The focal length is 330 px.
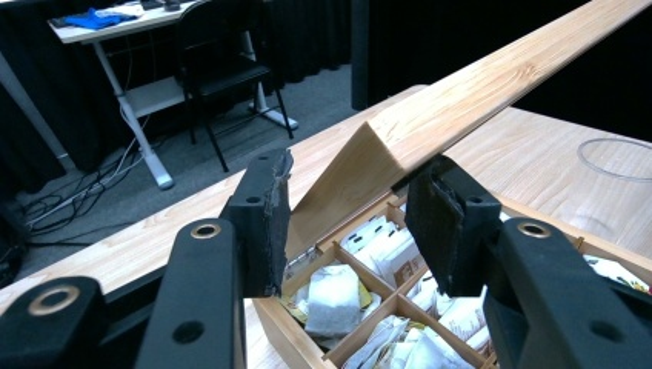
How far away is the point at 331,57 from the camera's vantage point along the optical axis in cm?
283.7

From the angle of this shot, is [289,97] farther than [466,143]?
Yes

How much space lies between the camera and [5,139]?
5.328 ft

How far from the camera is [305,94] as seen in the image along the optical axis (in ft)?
8.202

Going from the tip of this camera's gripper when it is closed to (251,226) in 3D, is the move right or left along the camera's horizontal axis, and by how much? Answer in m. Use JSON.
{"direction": "left", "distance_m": 0.027}

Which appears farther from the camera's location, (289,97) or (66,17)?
(289,97)

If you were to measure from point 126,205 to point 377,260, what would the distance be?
167.8 centimetres

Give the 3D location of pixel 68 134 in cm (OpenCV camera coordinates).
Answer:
(-137.6, -26.9, 176.6)

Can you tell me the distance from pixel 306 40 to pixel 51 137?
5.901 feet

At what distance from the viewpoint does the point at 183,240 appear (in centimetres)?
7.0

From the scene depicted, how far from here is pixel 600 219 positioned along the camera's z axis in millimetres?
362

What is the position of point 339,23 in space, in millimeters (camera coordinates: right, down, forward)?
(105, -1325, 2736)

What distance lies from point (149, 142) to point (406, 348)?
85.35 inches

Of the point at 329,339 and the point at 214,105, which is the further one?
the point at 214,105

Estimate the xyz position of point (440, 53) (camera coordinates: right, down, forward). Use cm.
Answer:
(39.5, -45.7, 115.1)

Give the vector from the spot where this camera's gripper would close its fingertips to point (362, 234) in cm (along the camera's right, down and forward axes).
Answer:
(2.2, 4.2, 18.7)

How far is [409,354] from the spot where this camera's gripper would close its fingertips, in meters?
0.150

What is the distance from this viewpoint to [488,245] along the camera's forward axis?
0.255ft

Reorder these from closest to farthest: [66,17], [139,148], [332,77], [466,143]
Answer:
[466,143] → [66,17] → [139,148] → [332,77]

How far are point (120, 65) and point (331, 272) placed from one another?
6.711 feet

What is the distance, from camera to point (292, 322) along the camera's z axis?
0.748 ft

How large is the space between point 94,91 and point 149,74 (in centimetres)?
30.0

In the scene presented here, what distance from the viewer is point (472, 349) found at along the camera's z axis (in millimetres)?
202

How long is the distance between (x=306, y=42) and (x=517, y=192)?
8.213ft

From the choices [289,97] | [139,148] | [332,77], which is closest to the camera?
[139,148]

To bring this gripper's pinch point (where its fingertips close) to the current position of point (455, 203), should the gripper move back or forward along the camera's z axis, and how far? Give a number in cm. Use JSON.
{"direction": "back", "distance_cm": 3.0}

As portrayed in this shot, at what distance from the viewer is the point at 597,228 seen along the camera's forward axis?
1.167ft
